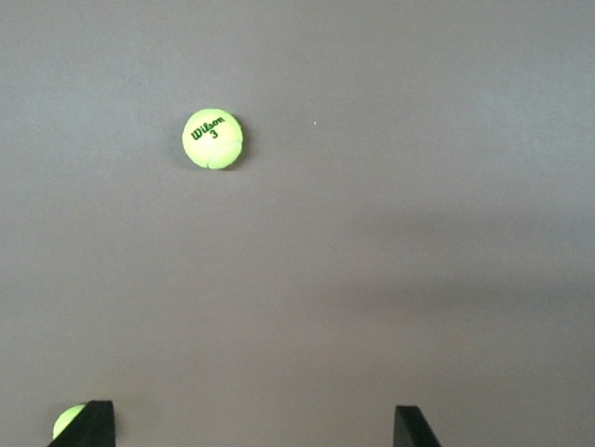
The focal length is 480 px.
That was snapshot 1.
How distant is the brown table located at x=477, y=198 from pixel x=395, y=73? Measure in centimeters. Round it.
approx. 18 centimetres
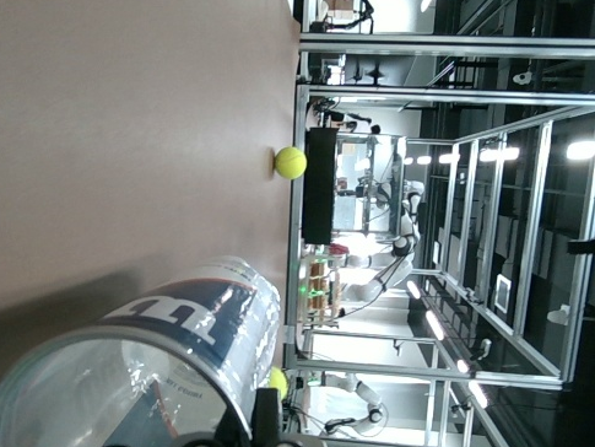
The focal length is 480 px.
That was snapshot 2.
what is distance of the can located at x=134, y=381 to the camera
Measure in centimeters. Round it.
approx. 20 centimetres
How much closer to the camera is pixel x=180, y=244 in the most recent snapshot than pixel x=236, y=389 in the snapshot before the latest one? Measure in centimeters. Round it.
23 centimetres
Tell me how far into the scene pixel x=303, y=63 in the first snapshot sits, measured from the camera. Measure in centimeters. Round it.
approx. 58 centimetres
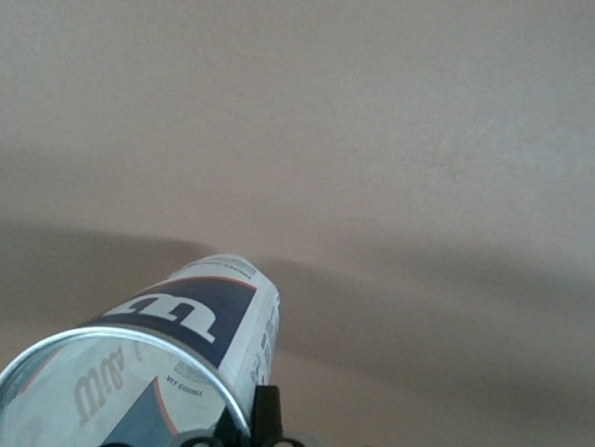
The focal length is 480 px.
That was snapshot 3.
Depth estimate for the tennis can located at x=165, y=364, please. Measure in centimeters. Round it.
approx. 21 centimetres
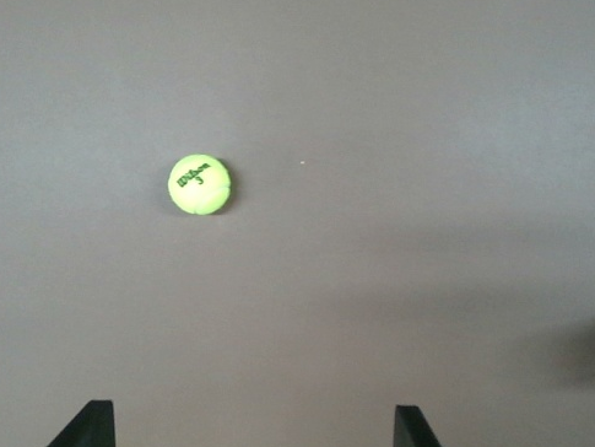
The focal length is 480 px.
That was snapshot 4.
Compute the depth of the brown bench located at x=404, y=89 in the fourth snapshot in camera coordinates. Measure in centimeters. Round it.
approx. 57 centimetres
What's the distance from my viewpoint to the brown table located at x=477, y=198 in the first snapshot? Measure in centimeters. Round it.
approx. 60 centimetres
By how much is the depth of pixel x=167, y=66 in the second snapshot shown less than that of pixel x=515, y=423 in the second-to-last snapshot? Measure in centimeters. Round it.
9 centimetres
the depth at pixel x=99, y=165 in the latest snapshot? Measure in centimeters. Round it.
approx. 57 centimetres
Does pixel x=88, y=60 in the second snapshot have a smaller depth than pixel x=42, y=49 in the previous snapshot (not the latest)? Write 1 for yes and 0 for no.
1
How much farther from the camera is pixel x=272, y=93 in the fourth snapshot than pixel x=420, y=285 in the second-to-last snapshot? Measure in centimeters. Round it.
17 centimetres
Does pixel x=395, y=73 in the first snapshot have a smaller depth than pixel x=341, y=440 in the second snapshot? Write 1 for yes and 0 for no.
1
